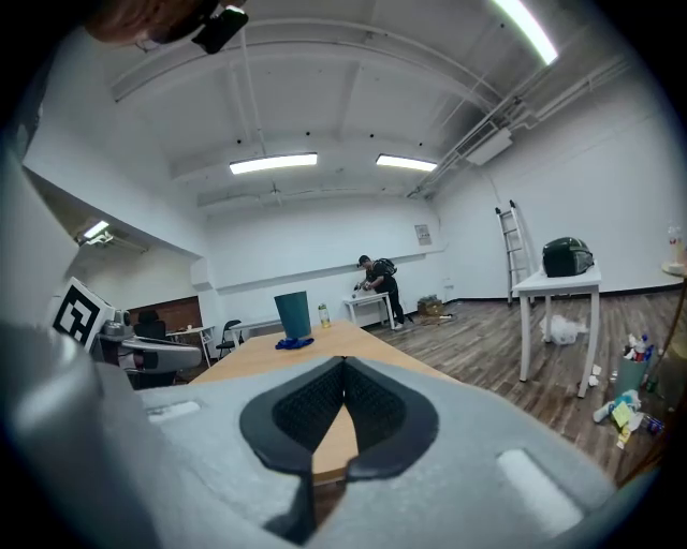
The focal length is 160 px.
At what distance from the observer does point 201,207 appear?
96.61 inches

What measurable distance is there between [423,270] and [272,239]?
11.674ft

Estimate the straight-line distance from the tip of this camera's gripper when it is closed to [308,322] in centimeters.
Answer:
97.5

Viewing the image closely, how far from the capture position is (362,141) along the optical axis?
2295 mm

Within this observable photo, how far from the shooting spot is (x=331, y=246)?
10.942ft

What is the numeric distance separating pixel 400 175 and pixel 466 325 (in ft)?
11.184

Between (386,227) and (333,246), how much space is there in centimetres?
137.8

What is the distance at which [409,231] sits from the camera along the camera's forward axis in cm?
381.5

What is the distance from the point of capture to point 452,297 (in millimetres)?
3855

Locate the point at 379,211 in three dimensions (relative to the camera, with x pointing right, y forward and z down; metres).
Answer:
(0.794, 3.685, -1.542)

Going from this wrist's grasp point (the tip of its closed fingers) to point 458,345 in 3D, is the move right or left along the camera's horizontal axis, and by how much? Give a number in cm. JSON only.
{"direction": "right", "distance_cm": 139.1}

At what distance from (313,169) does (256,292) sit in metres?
2.619

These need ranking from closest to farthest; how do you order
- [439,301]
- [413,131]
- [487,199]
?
[413,131] → [487,199] → [439,301]

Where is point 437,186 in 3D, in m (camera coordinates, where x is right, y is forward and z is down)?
(2.397, 3.612, -2.374)

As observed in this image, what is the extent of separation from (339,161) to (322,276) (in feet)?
7.448

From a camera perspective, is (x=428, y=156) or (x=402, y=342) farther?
(x=428, y=156)

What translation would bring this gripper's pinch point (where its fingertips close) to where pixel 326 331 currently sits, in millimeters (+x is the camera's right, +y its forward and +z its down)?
(-118, 892, 305)

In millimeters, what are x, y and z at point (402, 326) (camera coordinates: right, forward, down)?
(1091, 3004, 994)

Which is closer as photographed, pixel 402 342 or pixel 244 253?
pixel 402 342

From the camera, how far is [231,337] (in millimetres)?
2679

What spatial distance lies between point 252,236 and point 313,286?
163.9 centimetres

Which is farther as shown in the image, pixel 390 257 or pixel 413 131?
pixel 390 257

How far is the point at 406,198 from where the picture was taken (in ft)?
12.876

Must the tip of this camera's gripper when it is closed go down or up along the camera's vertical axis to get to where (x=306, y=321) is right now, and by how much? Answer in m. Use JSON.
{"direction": "down", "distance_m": 0.236}

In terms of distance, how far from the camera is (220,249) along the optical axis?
2803 millimetres

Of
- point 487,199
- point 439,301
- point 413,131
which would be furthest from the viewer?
point 439,301

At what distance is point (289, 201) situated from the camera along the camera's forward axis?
3226 millimetres
